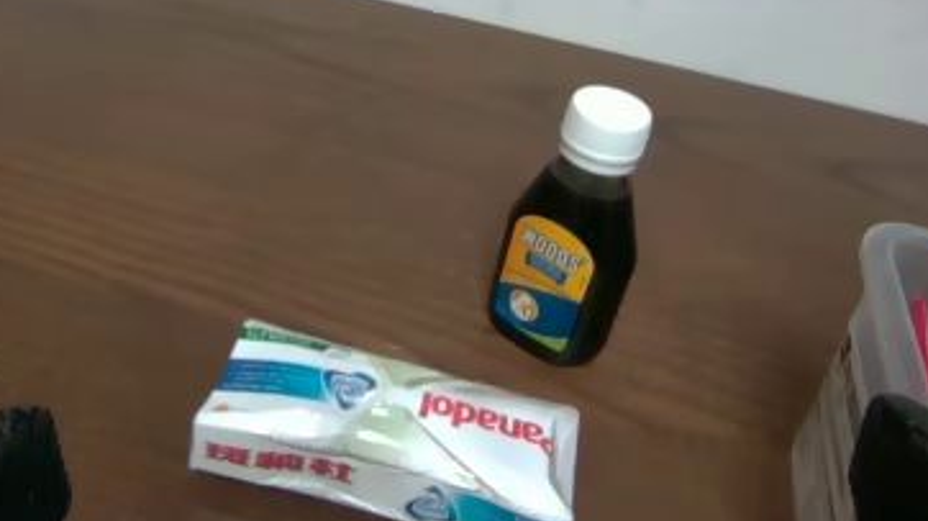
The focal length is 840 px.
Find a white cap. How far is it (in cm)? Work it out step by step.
Location: (601, 134)
Edges: (564, 117), (645, 144)
Size in the image = √((645 − 564)² + (144 − 117)²) = 85 px
True size ≈ 3.0 cm
Depth = focal length × true size ÷ size in the image = 840 × 3.0 ÷ 85 = 29.6 cm
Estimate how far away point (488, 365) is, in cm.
33.7
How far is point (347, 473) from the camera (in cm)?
26.0
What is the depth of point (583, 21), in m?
0.61
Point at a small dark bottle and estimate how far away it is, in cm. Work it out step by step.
Location: (567, 260)
Edges: (514, 208), (633, 239)
Size in the image = √((633 − 514)² + (239 − 208)²) = 123 px
True size ≈ 4.6 cm
Depth = focal length × true size ÷ size in the image = 840 × 4.6 ÷ 123 = 31.4 cm
